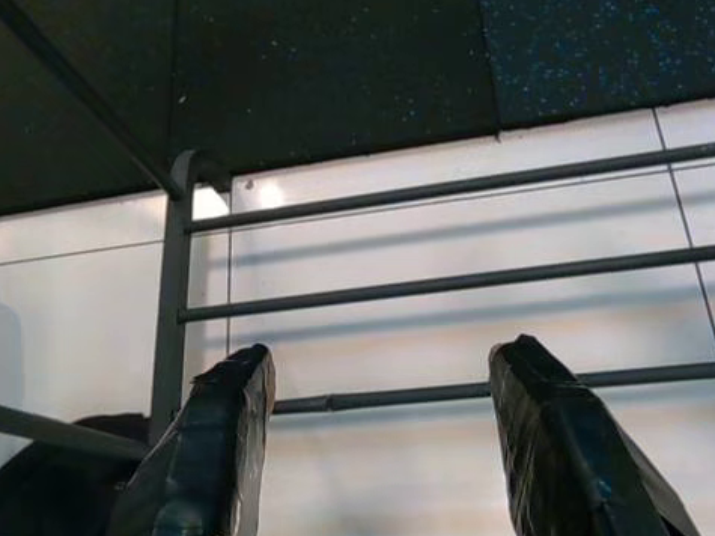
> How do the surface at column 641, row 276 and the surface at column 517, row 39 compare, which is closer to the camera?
The surface at column 641, row 276
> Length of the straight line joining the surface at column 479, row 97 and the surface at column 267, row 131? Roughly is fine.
27 centimetres
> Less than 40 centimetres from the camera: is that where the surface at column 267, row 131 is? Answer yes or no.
No
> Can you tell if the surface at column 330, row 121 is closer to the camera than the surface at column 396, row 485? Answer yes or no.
No
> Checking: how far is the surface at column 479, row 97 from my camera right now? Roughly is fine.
74 centimetres
